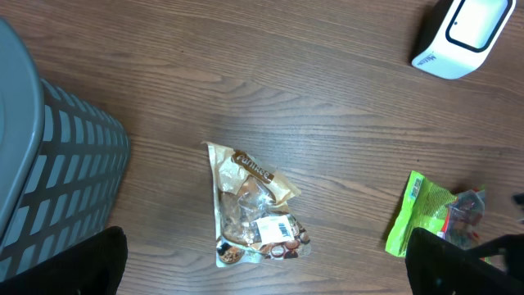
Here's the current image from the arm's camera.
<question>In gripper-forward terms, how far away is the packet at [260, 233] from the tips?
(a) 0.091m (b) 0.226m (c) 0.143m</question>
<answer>(b)</answer>
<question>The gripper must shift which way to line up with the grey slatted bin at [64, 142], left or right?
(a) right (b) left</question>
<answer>(b)</answer>
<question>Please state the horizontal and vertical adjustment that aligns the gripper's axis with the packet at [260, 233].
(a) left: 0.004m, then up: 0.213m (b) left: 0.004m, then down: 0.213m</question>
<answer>(b)</answer>
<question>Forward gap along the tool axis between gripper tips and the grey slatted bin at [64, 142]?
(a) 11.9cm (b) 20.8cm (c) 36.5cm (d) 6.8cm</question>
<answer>(a)</answer>
